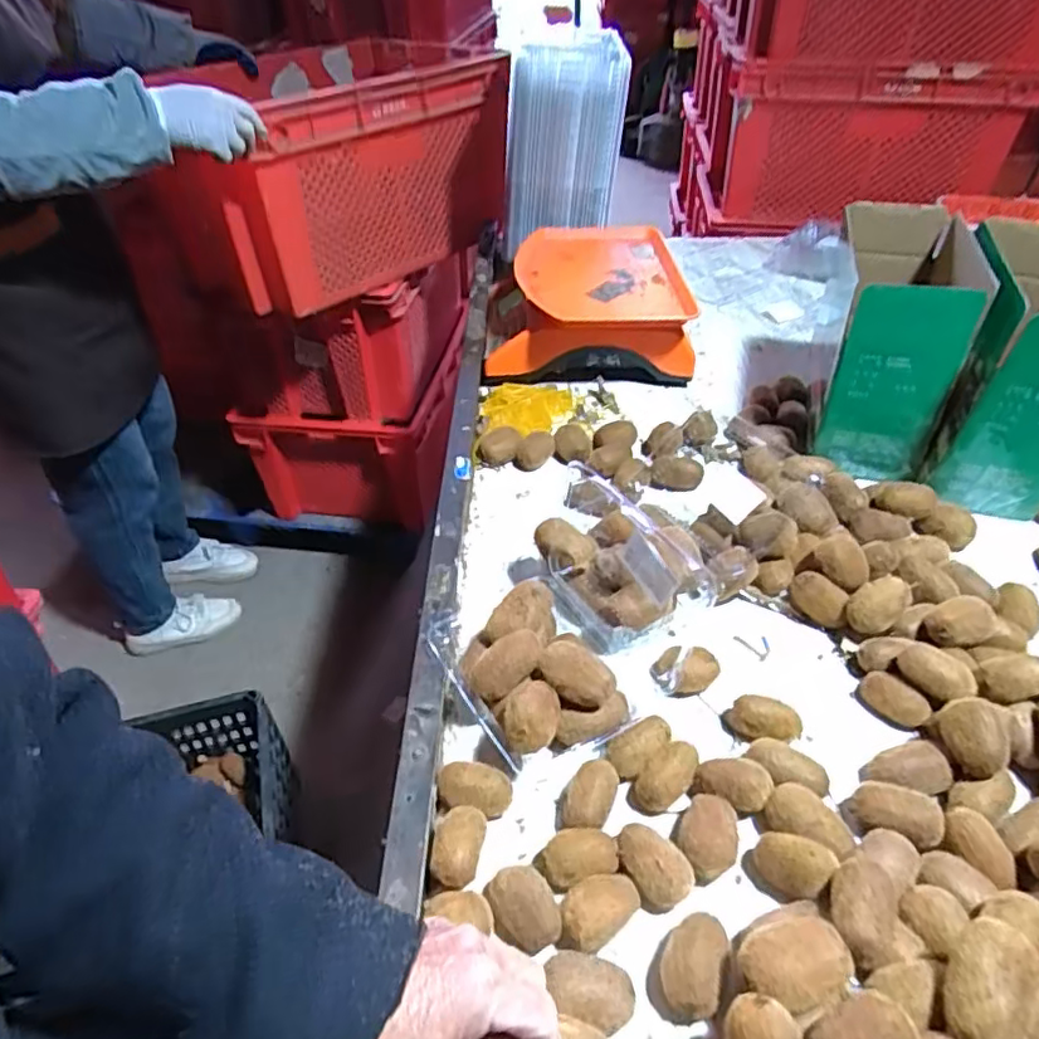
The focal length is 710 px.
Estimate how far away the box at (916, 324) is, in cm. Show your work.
Endpoints: (926, 206), (889, 480)
Actual size ≈ 32.7 cm
Apparent size = √((926 - 889)² + (480 - 206)²) = 276 px
Depth = focal length × actual size / apparent size = 710 × 32.7 / 276 = 84.1 cm
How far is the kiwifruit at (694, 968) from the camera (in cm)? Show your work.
Endpoints: (699, 912), (678, 1023)
Actual size ≈ 7.3 cm
Apparent size = √((699 - 678)² + (1023 - 912)²) = 113 px
Depth = focal length × actual size / apparent size = 710 × 7.3 / 113 = 45.9 cm
